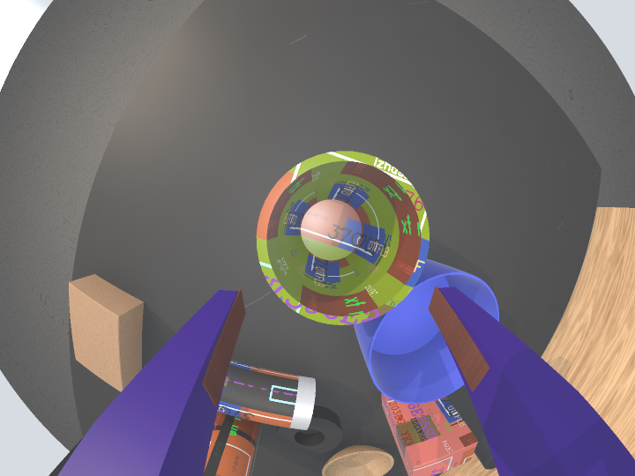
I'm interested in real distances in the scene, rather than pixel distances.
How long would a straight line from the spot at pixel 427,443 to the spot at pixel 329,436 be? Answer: 0.113 m.
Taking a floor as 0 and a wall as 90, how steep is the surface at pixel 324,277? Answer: 79 degrees.
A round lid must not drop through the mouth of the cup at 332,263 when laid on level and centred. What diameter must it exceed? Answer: 0.074 m.
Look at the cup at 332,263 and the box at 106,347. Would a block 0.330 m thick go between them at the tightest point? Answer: Nope.
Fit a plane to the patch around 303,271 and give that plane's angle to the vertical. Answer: 10 degrees.
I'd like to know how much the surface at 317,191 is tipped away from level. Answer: 78 degrees.
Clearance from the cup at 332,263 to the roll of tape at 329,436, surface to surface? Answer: 0.146 m.
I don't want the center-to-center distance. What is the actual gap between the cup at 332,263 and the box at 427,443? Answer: 0.127 m.
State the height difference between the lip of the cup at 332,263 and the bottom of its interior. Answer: 0.082 m.
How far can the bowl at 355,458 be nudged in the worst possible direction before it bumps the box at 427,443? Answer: 0.051 m.
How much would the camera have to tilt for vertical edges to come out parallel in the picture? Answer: 84 degrees.
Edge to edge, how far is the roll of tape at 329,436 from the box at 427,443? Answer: 0.048 m.
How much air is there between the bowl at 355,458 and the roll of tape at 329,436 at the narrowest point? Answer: 0.011 m.
